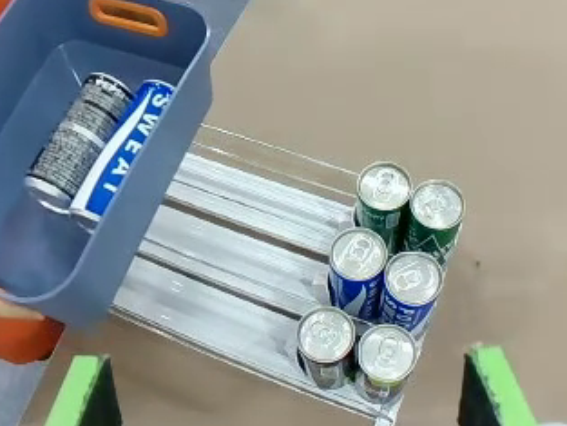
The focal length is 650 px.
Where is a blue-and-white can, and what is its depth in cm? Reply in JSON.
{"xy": [415, 278], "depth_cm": 55.5}
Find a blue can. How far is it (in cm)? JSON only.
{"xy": [357, 256], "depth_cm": 56.9}
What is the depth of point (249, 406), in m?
0.641
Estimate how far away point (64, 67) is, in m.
0.627
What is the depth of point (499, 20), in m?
0.895
